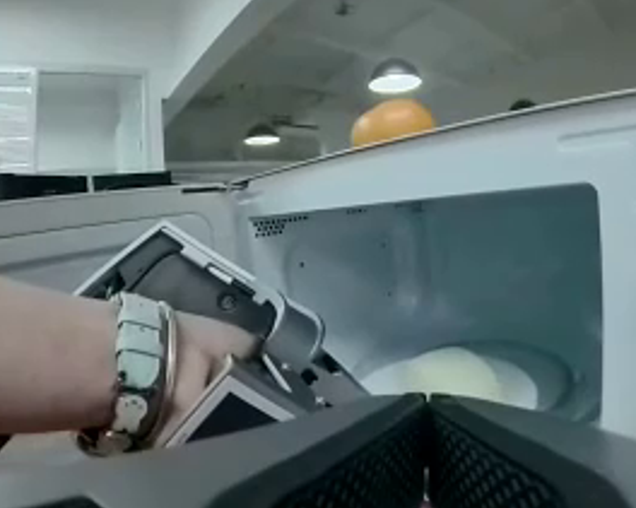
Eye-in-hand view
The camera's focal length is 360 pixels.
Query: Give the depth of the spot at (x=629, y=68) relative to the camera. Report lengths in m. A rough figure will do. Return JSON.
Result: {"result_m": 3.16}
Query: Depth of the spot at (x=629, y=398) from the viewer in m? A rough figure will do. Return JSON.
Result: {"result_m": 0.11}
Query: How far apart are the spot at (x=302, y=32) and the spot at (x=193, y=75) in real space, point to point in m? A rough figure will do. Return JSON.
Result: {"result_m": 1.53}
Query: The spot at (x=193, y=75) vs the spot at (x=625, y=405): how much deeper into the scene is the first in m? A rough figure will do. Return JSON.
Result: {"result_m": 2.63}
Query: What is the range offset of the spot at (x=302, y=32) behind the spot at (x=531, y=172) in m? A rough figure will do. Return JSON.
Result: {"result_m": 3.49}
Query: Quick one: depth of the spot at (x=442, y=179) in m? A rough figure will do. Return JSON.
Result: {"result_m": 0.17}
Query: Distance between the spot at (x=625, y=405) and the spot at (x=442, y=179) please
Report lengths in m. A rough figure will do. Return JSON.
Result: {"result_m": 0.14}
